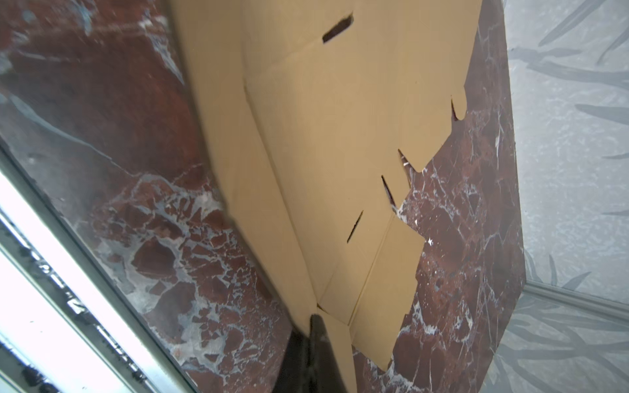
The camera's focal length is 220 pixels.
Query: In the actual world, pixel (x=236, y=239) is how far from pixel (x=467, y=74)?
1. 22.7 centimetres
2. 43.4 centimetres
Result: 2
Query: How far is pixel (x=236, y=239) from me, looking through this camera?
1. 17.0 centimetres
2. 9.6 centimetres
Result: 1
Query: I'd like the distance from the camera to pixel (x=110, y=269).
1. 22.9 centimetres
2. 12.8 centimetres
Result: 2
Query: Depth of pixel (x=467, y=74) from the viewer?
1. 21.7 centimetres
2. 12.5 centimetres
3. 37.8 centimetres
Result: 3
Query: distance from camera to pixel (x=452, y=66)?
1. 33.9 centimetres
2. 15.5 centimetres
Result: 1
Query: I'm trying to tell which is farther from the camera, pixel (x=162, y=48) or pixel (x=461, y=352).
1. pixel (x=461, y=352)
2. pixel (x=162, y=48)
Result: 1
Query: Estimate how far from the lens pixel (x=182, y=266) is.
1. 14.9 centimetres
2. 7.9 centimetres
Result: 1
